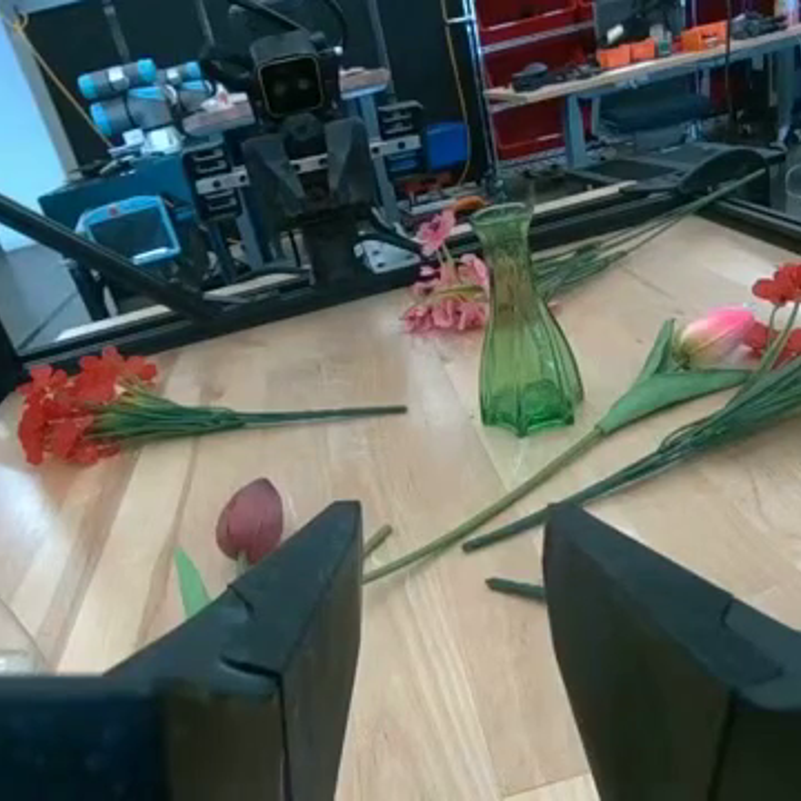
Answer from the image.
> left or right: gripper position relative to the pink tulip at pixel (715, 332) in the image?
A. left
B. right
A
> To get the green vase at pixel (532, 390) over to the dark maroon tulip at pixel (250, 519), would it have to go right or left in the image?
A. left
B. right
A
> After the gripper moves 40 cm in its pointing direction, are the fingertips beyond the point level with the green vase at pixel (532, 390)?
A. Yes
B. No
A
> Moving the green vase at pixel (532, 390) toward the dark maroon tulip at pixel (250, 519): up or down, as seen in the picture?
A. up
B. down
B
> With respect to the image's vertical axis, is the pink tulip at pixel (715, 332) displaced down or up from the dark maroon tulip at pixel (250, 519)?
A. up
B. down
A
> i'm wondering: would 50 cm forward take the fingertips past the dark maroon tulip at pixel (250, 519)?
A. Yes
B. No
A
